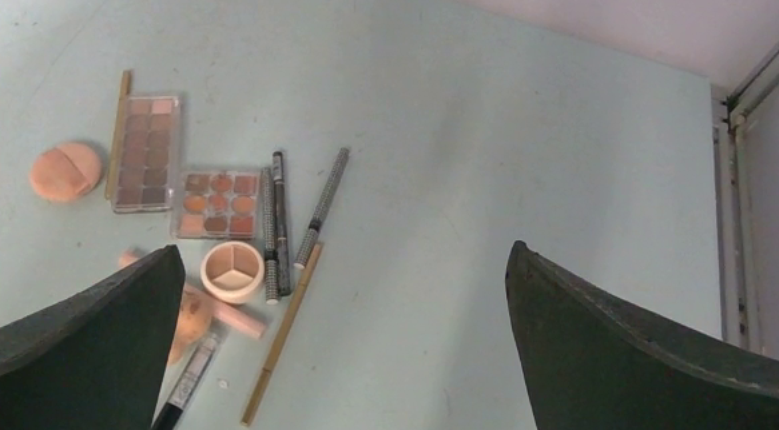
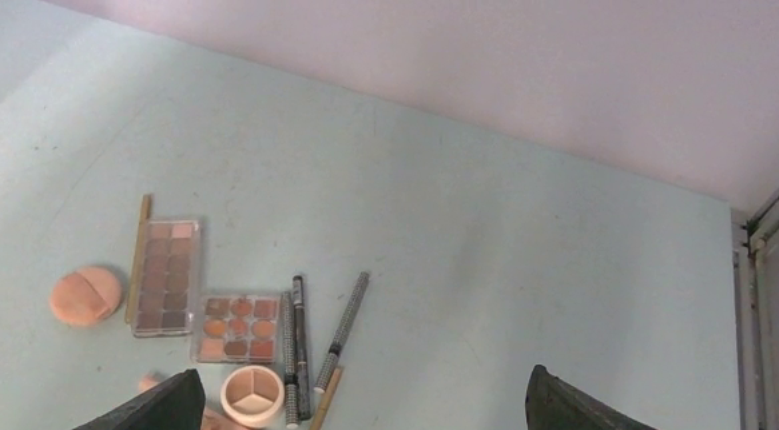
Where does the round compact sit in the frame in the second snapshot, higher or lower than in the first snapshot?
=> lower
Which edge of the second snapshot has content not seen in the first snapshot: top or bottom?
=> top
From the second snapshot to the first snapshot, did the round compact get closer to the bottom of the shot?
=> no
